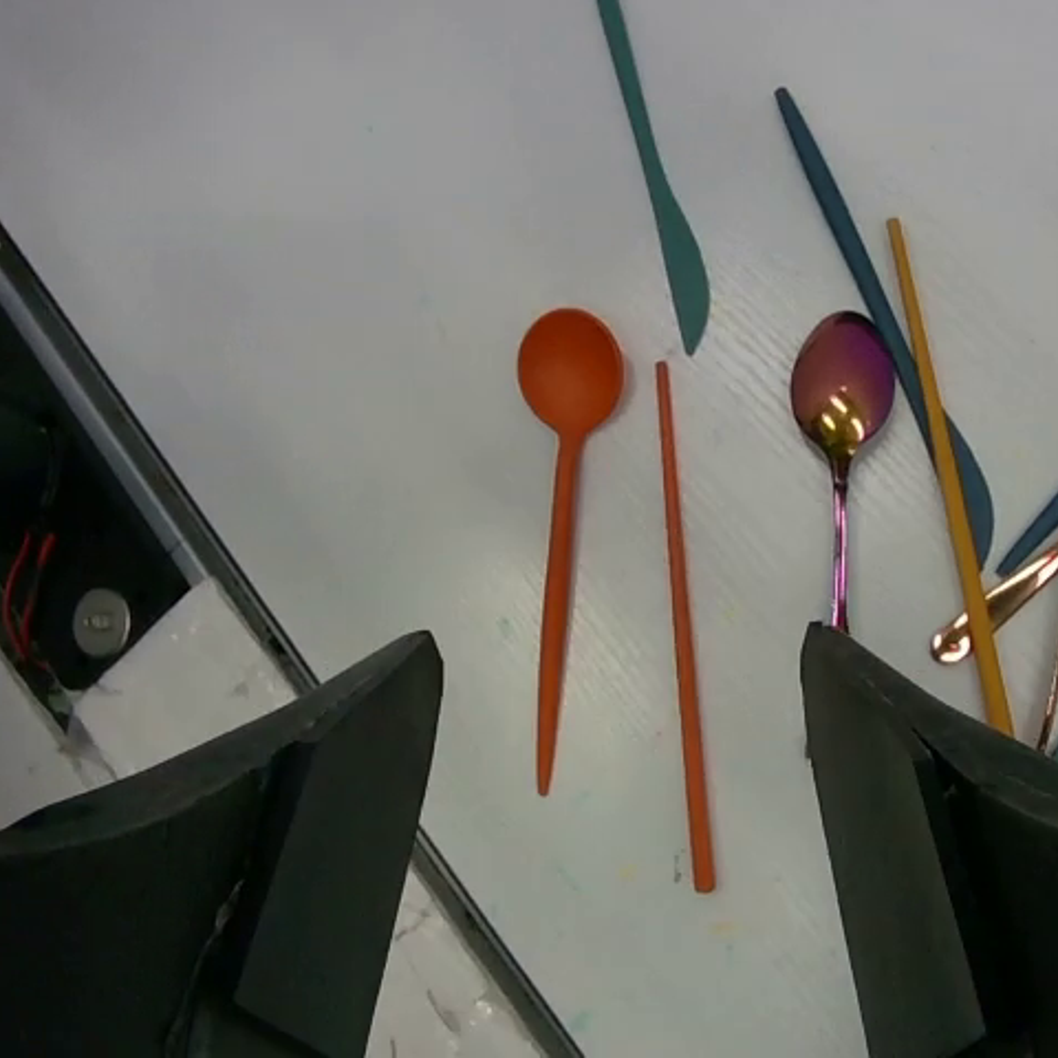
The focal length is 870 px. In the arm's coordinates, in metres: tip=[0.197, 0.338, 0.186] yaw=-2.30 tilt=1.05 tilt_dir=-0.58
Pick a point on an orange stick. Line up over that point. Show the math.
Orange stick: pixel (697, 799)
Where the gripper would land: (757, 661)
Gap right in the picture ≈ -0.022 m
Gap up in the picture ≈ -0.047 m
Picture right, in the arm's axes = (cos(yaw), sin(yaw)) = (cos(-2.30), sin(-2.30)) = (-0.666, -0.746)
Picture up, in the arm's axes = (-sin(yaw), cos(yaw)) = (0.746, -0.666)
Move = gap right * picture right + gap up * picture up = -0.022 * (-0.666, -0.746) + (-0.047) * (0.746, -0.666) = (-0.020, 0.048) m
Target = tip + move = (0.197, 0.338) + (-0.020, 0.048) = (0.177, 0.386) m
Distance to move = sqrt((-0.020)^2 + 0.048^2) = 0.052 m
Already lined up (within 0.02 m)? 0.052 >= 0.02, so no
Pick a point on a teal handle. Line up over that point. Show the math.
Teal handle: pixel (686, 276)
Where the gripper would land: (757, 661)
Gap right in the picture ≈ -0.021 m
Gap up in the picture ≈ 0.144 m
Picture right, in the arm's axes = (cos(yaw), sin(yaw)) = (cos(-2.30), sin(-2.30)) = (-0.666, -0.746)
Picture up, in the arm's axes = (-sin(yaw), cos(yaw)) = (0.746, -0.666)
Move = gap right * picture right + gap up * picture up = -0.021 * (-0.666, -0.746) + 0.144 * (0.746, -0.666) = (0.121, -0.080) m
Target = tip + move = (0.197, 0.338) + (0.121, -0.080) = (0.318, 0.258) m
Distance to move = sqrt(0.121^2 + (-0.080)^2) = 0.145 m
Already lined up (within 0.02 m)? 0.145 >= 0.02, so no
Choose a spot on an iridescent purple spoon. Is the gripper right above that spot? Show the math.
Iridescent purple spoon: pixel (845, 373)
Where the gripper would land: (757, 661)
Gap right in the picture ≈ 0.036 m
Gap up in the picture ≈ 0.096 m
Picture right, in the arm's axes = (cos(yaw), sin(yaw)) = (cos(-2.30), sin(-2.30)) = (-0.666, -0.746)
Picture up, in the arm's axes = (-sin(yaw), cos(yaw)) = (0.746, -0.666)
Move = gap right * picture right + gap up * picture up = 0.036 * (-0.666, -0.746) + 0.096 * (0.746, -0.666) = (0.048, -0.091) m
Target = tip + move = (0.197, 0.338) + (0.048, -0.091) = (0.245, 0.247) m
Distance to move = sqrt(0.048^2 + (-0.091)^2) = 0.103 m
Lined up (within 0.02 m)? 0.103 >= 0.02, so no
